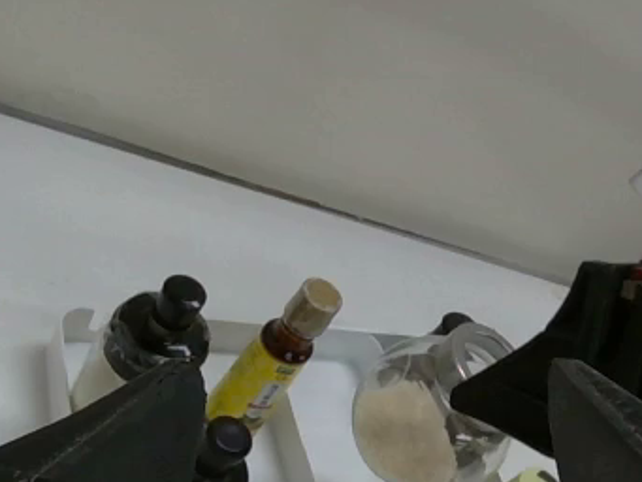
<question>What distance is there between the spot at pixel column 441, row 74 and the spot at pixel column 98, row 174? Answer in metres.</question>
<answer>0.340 m.</answer>
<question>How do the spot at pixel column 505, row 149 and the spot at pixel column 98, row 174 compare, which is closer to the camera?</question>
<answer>The spot at pixel column 98, row 174.</answer>
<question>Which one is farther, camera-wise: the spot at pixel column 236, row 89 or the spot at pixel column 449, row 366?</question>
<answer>The spot at pixel column 236, row 89.</answer>
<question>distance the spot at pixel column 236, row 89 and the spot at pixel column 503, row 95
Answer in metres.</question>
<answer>0.279 m.</answer>
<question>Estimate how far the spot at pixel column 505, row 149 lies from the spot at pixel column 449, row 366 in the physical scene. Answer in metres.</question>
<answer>0.461 m.</answer>
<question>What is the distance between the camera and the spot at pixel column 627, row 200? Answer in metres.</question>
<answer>0.935 m.</answer>
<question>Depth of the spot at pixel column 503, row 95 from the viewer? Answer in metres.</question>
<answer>0.777 m.</answer>
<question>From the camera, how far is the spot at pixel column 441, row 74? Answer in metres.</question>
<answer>0.745 m.</answer>
